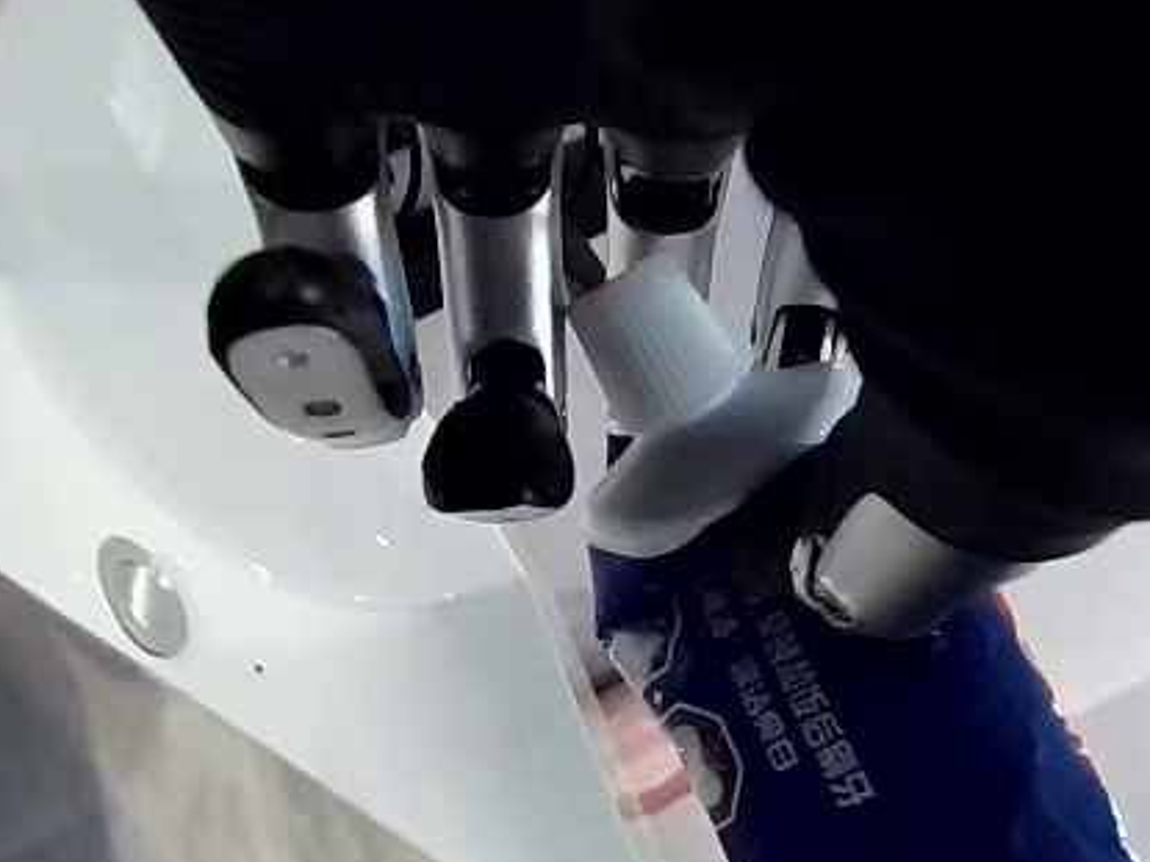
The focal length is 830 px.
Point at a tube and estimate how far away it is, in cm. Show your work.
Position in the image: (879, 796)
Edge pixels: (718, 835), (1026, 659)
Apparent size = √((1026 − 718)² + (835 − 659)²) = 355 px
Physical size ≈ 4.0 cm
Depth = focal length × physical size ÷ apparent size = 830 × 4.0 ÷ 355 = 9.4 cm
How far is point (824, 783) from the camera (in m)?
0.09
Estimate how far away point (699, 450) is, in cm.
10.8
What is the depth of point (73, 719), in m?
0.13
